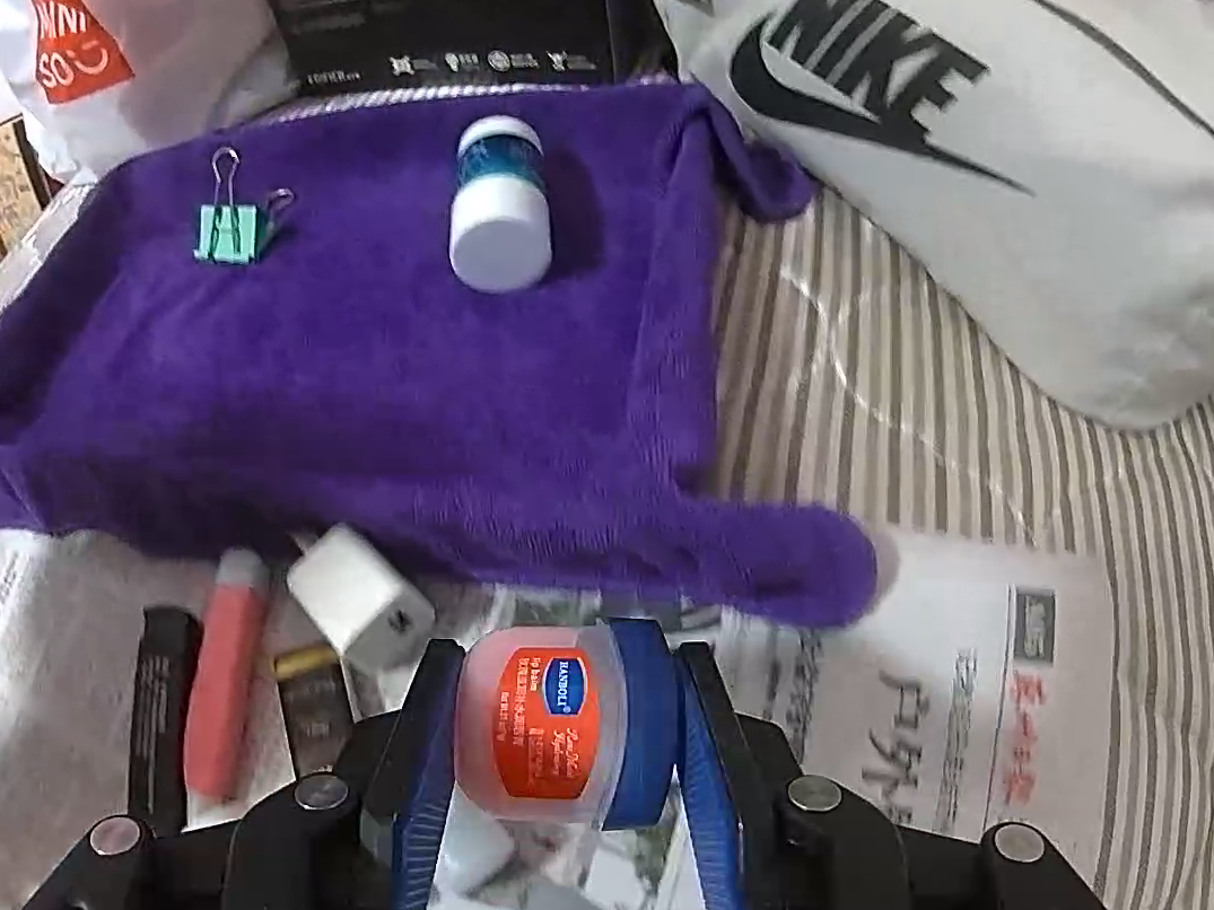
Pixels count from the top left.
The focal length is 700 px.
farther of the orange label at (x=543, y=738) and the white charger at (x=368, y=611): white charger
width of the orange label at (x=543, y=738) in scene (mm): 16
